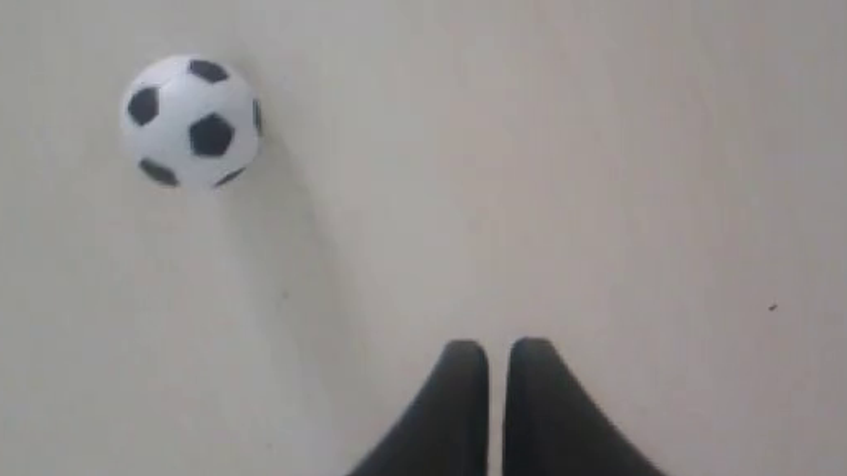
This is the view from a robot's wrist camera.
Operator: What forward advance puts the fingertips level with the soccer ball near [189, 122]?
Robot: Roughly 9.5 centimeters
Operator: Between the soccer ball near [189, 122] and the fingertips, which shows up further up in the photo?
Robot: The soccer ball near [189, 122]
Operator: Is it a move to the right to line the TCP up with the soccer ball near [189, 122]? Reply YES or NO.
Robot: NO
